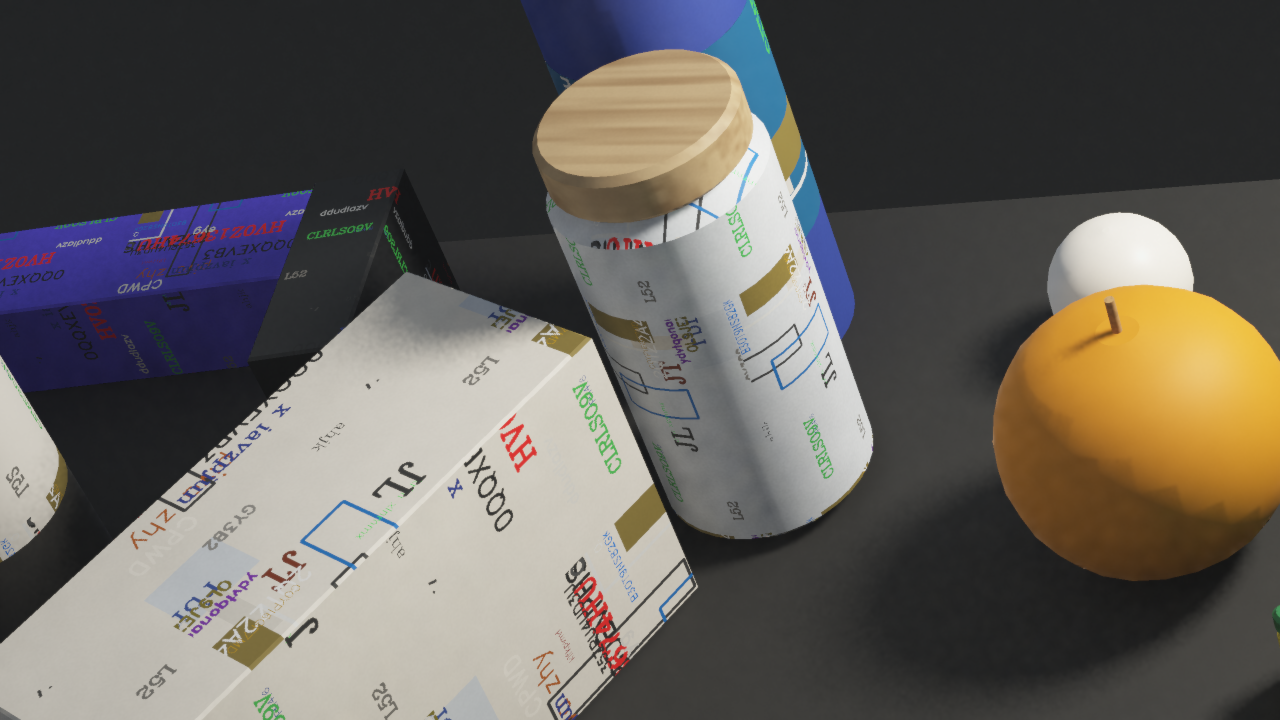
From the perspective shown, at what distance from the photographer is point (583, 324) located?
0.837 metres

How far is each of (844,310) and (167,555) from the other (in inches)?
9.03

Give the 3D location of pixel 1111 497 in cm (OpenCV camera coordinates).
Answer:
(11.3, 3.3, 64.2)

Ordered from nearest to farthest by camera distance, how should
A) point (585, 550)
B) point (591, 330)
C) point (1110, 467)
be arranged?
point (1110, 467) < point (585, 550) < point (591, 330)

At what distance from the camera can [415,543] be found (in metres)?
0.649

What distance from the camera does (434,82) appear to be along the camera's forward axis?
227.2 cm

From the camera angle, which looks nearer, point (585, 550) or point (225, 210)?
point (585, 550)

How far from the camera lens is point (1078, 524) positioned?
2.135 ft

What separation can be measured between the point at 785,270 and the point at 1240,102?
1.295 m

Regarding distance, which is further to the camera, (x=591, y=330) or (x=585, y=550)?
(x=591, y=330)

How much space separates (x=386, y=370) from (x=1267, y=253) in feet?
0.842

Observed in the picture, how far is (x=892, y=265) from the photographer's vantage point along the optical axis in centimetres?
81.1

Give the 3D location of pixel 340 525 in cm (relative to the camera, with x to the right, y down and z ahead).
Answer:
(-7.3, 4.0, 64.9)

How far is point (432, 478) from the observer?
65.2cm

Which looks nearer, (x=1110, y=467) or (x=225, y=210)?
(x=1110, y=467)

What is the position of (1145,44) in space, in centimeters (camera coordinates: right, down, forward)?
(37.8, -23.6, 200.0)

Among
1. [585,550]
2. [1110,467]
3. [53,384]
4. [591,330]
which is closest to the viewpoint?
[1110,467]

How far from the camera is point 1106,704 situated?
2.157ft

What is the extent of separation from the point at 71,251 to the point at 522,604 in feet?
0.926

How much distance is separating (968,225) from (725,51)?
127 mm

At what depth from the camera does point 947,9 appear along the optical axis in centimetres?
211.5

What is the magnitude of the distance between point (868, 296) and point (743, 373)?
11.9 centimetres

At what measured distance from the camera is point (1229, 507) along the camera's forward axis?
2.113ft
